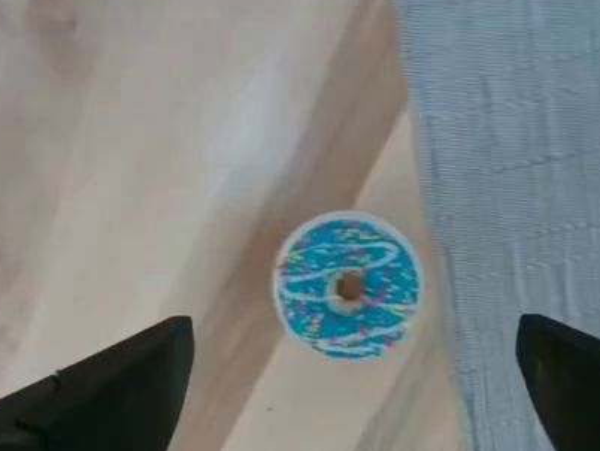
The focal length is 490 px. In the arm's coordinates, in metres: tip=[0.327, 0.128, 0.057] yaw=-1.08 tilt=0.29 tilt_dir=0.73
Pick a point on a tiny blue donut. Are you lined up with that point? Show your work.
Tiny blue donut: pixel (347, 285)
Going straight down, the gripper lands at: (358, 303)
Gap right in the picture ≈ -0.003 m
Gap up in the picture ≈ 0.006 m
Picture right, in the arm's axes = (cos(yaw), sin(yaw)) = (cos(-1.08), sin(-1.08)) = (0.471, -0.882)
Picture up, in the arm's axes = (-sin(yaw), cos(yaw)) = (0.882, 0.471)
Move = gap right × picture right + gap up × picture up = -0.003 × (0.471, -0.882) + 0.006 × (0.882, 0.471) = (0.004, 0.005) m
Goal = tip + move = (0.327, 0.128) + (0.004, 0.005) = (0.331, 0.133) m
Distance to move = √(0.004² + 0.005²) = 0.006 m
Lined up (within 0.02 m)? 0.006 < 0.02, so yes
